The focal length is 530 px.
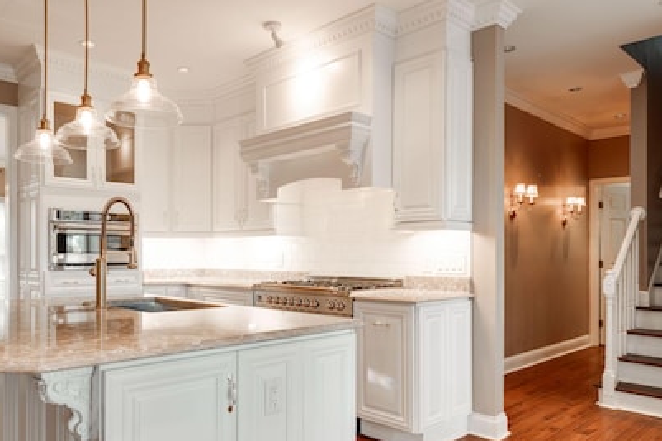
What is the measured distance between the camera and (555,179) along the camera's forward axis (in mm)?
6392

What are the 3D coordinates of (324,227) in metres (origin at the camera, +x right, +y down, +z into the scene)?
(-0.07, 0.07, 4.85)

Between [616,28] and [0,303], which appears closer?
[0,303]

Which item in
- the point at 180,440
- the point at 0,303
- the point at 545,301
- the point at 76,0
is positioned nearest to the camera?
the point at 180,440

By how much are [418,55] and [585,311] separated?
4.65 metres

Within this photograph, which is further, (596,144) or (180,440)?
(596,144)

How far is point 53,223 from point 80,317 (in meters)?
2.32

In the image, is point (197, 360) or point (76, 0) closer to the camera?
point (197, 360)

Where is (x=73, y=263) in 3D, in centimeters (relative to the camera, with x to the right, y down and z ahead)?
(-215, 36, 423)

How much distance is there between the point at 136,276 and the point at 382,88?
8.83 ft

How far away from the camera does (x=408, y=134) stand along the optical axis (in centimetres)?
383

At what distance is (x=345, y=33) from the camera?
12.8 ft

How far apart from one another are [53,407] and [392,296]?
7.32ft

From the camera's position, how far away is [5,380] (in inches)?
77.9

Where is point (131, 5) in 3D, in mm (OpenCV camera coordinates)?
(-1326, -1415, 3485)

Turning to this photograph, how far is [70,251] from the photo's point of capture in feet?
13.8

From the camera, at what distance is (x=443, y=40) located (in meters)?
3.69

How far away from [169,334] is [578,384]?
4529 mm

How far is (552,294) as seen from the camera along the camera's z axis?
6.25 meters

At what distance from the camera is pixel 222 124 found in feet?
17.6

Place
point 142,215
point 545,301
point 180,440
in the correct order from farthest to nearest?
point 545,301, point 142,215, point 180,440

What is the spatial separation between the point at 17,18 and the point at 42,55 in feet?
1.63

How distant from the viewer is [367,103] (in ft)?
12.4
